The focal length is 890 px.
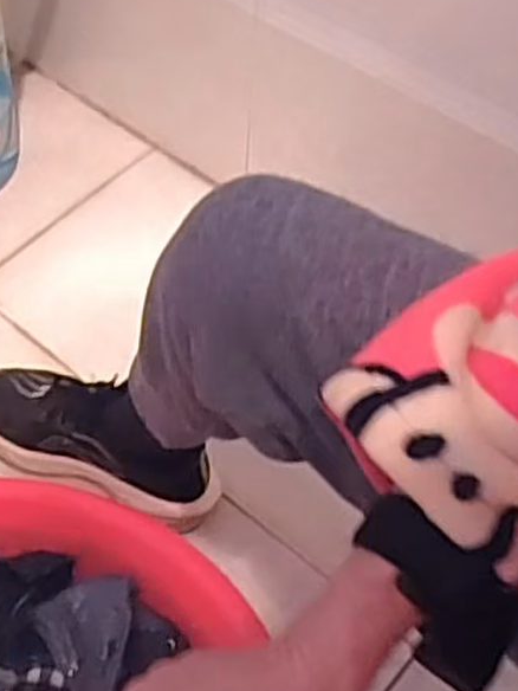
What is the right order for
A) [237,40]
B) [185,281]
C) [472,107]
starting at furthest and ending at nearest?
[237,40] > [472,107] > [185,281]

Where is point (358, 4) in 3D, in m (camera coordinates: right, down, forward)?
(0.088, -0.304, 0.812)

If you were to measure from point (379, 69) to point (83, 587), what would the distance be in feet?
1.727

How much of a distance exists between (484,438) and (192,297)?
0.537ft

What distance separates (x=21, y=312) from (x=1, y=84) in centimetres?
26.8

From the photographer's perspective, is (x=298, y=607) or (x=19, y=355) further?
(x=19, y=355)

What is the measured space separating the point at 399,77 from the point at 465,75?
0.064m

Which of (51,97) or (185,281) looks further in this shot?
(51,97)

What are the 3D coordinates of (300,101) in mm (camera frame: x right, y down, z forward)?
(42, -252, 932)

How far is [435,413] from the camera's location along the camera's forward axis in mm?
358

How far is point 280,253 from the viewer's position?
0.419 metres

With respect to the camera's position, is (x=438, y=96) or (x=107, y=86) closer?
(x=438, y=96)

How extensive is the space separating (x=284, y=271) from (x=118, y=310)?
62.5cm

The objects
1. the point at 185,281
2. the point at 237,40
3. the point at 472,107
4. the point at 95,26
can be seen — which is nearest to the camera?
the point at 185,281

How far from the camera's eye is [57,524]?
70.2 cm

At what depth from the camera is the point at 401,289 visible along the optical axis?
0.422 m

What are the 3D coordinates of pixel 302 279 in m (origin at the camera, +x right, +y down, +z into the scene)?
(0.020, -0.030, 0.419)

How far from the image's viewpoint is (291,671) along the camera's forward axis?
1.167 ft

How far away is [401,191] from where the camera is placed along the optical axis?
3.227ft

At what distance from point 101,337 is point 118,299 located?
0.070 metres

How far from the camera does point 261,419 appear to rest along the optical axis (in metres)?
0.464

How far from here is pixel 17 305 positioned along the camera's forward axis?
3.285 ft

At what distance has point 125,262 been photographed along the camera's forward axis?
1.081m
